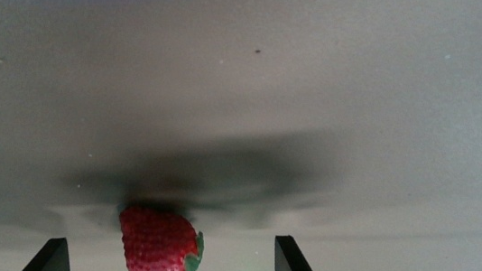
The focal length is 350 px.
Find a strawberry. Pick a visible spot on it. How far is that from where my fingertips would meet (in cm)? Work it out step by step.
Where the fingertips would meet: at (172, 242), depth ≈ 16.4 cm
Strawberry: at (163, 247), depth ≈ 14.4 cm
Forward = object depth - fingertip depth = 14.4 - 16.4 = -2.0 cm
Right of the fingertips ≈ -0.2 cm
Down from the fingertips ≈ -0.5 cm
Total distance = √(forward² + right² + down²) = √((-2.0)² + (-0.2)² + (-0.5)²) = 2.1 cm
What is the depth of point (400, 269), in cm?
20.6
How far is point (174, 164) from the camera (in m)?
0.132
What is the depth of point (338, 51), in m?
0.094
